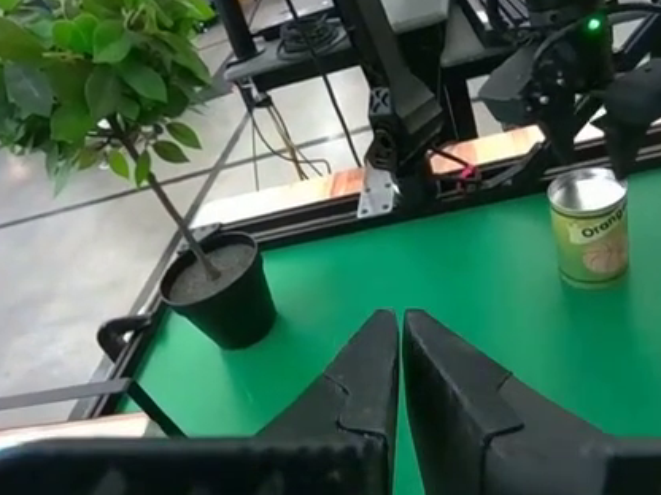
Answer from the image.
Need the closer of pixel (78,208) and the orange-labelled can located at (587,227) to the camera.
The orange-labelled can located at (587,227) is the nearer one.
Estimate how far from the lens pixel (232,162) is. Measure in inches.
Around 132.4 inches.
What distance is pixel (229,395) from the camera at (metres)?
Estimated at 0.571 metres.
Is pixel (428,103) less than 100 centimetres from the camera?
yes
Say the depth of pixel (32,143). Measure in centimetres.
Estimated at 42.5 centimetres.
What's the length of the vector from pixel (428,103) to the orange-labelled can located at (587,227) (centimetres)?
Estimated: 24.4 centimetres.
